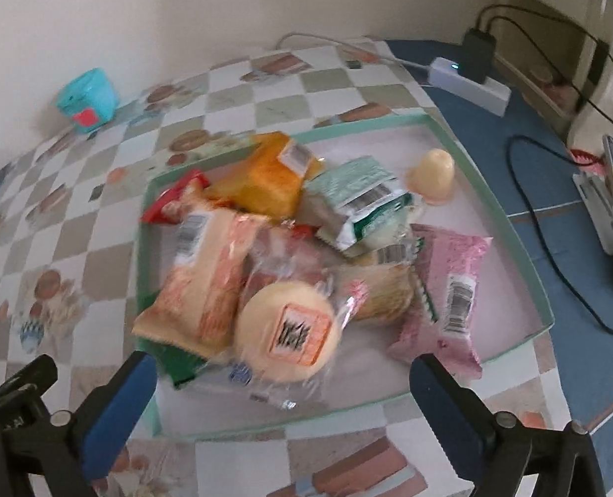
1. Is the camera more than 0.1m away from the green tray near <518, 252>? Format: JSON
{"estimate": true}
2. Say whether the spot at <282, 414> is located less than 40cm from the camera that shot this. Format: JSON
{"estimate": true}
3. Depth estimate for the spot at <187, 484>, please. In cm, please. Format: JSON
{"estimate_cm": 15.6}
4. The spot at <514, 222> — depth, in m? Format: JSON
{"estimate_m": 0.241}
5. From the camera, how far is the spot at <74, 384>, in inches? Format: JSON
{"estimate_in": 7.8}
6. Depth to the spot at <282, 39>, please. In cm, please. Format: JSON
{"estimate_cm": 41.9}
